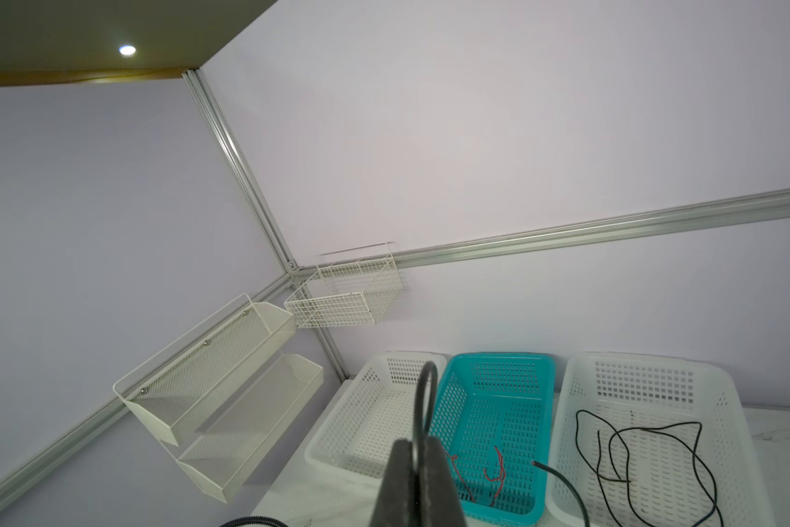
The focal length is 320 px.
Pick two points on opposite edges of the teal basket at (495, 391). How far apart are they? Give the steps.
Actual size ≈ 35.7 cm
Edge pixels: (482, 520), (497, 352)
Apparent size = √((497 − 482)² + (520 − 352)²) = 169 px
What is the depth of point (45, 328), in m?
0.56
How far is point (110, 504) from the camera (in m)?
0.60
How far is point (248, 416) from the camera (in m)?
0.81
